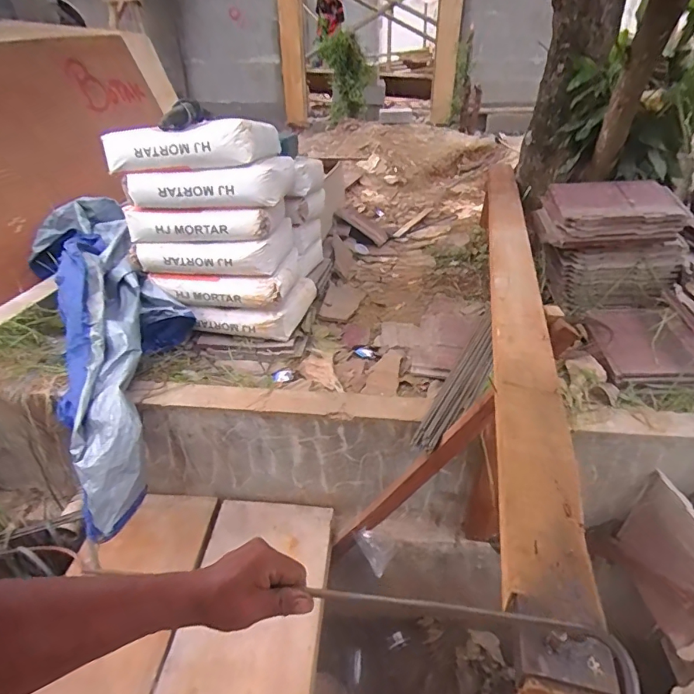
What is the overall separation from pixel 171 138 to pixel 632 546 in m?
1.928

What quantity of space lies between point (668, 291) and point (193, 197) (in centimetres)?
165.4

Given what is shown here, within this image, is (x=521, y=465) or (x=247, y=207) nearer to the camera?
(x=521, y=465)

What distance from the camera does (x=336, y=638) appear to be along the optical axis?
182.9 centimetres

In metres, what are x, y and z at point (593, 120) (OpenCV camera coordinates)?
(0.881, -0.812, 1.655)

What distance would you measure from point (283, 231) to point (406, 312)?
2.071 feet

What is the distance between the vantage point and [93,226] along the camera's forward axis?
206.9cm

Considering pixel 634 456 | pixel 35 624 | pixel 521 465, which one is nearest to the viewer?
pixel 35 624

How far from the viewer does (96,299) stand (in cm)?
149.4

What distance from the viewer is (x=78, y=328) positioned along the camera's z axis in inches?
58.61

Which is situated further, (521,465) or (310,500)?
(310,500)

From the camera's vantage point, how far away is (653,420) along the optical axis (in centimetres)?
139.5

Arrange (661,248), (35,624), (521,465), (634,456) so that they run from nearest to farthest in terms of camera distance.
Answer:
(35,624), (521,465), (634,456), (661,248)

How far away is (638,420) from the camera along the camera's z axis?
1.397m

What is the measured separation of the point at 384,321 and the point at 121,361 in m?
1.026

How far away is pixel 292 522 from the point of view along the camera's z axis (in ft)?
5.298

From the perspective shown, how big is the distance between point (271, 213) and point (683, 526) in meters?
1.555

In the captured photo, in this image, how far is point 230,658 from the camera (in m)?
1.396

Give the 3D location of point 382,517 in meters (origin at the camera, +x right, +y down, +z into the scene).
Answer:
(0.114, 0.549, 1.486)

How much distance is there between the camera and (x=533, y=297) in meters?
1.153

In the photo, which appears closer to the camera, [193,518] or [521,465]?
[521,465]

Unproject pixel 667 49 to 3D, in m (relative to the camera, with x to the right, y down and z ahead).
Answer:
(0.954, -0.884, 1.376)

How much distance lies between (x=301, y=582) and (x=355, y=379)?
118.8 centimetres
